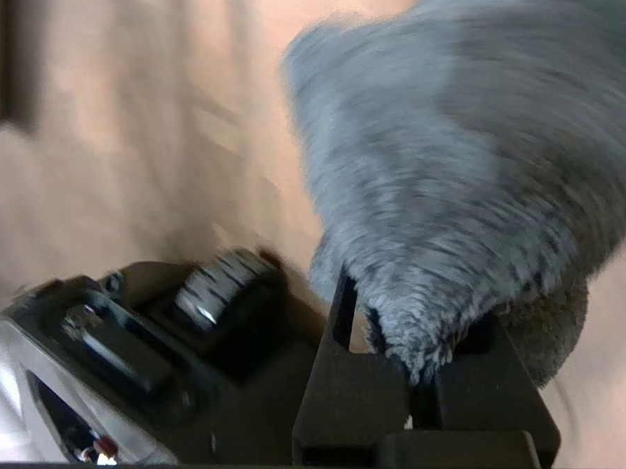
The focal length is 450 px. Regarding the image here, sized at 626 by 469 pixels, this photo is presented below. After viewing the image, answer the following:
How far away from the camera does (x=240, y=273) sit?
0.520m

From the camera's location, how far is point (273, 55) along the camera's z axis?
0.422m

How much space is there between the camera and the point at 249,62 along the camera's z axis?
44.3 cm

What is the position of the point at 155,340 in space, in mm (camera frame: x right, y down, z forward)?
(-157, 108, 479)

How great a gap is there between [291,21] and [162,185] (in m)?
0.332

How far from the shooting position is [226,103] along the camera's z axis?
49.1cm

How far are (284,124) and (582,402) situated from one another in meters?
0.391

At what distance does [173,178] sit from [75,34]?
20.4 cm

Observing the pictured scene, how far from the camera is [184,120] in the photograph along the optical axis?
54.6 cm

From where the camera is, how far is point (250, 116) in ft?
1.570

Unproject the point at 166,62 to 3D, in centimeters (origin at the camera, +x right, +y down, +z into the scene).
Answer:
(-15.8, -18.8, 51.2)

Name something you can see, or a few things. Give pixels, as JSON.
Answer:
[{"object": "cloth", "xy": [496, 136]}]

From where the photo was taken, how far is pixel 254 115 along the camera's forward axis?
1.557 ft

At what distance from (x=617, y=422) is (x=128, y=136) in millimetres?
650

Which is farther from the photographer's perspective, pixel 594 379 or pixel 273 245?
pixel 273 245

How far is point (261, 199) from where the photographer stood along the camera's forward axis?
53.4cm

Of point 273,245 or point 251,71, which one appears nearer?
point 251,71
